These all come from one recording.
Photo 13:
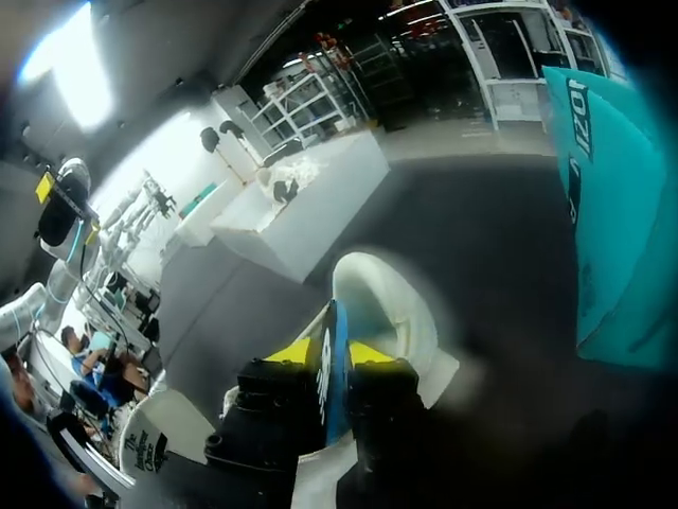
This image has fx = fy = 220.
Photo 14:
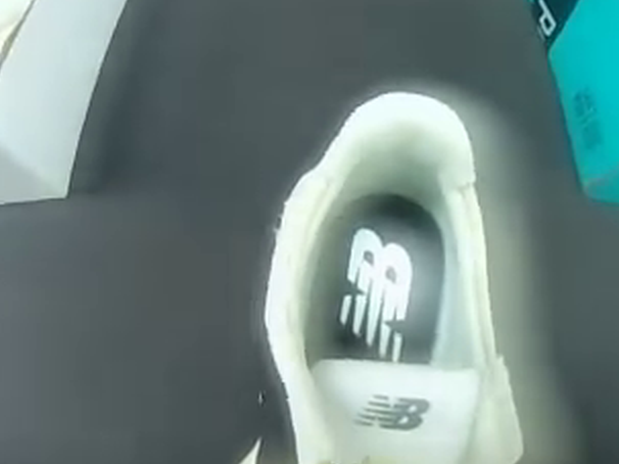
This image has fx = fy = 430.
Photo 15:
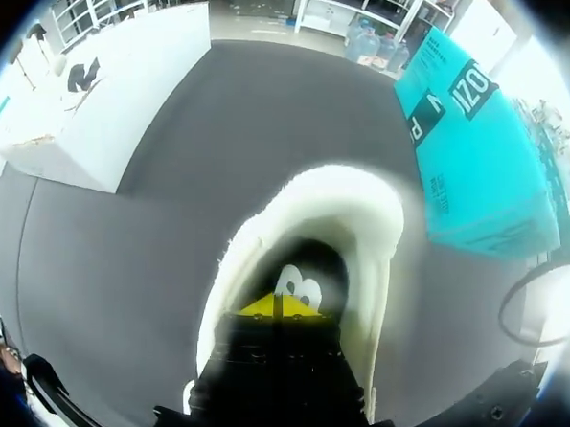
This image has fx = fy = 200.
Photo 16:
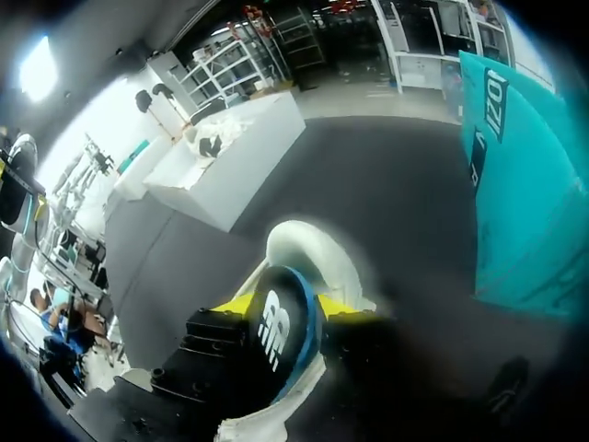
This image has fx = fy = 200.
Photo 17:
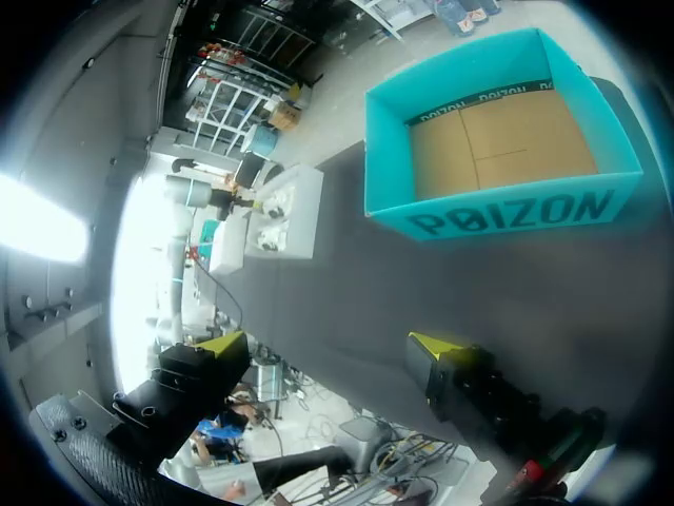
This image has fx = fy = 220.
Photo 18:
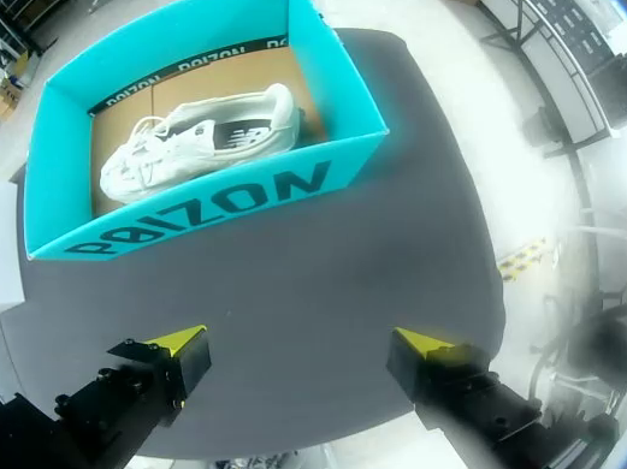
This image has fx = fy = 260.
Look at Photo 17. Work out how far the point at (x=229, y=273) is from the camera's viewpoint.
In camera coordinates, the point at (x=229, y=273) has a depth of 1425mm.
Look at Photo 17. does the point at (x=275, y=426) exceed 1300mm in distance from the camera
Yes
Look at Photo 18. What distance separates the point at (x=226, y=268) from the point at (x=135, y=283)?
As the crow flies, the point at (x=226, y=268) to the point at (x=135, y=283) is 152mm.
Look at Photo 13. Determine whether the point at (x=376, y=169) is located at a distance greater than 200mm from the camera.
Yes
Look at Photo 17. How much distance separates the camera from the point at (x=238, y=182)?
From the look of it, the point at (x=238, y=182) is 1711mm from the camera.
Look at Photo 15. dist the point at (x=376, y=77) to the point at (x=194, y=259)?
Taking depth into account, the point at (x=376, y=77) and the point at (x=194, y=259) are 390mm apart.
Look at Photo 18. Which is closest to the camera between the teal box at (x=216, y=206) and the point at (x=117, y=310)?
Comparing the teal box at (x=216, y=206) and the point at (x=117, y=310), the smaller distance from the camera belongs to the teal box at (x=216, y=206).
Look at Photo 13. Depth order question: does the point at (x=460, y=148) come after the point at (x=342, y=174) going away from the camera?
Yes
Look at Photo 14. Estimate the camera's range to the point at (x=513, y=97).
From the lens, the point at (x=513, y=97) is about 274mm away.
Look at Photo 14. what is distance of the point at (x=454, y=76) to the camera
The range from the camera to the point at (x=454, y=76) is 276mm.
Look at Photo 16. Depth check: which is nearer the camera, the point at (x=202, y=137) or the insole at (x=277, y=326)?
Between the insole at (x=277, y=326) and the point at (x=202, y=137), the nearer to the camera turns out to be the insole at (x=277, y=326).
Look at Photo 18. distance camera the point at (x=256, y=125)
From where the picture was taken, the point at (x=256, y=125) is about 288mm away.
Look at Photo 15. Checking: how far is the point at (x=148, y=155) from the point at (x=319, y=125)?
The Euclidean distance from the point at (x=148, y=155) to the point at (x=319, y=125) measures 189mm.
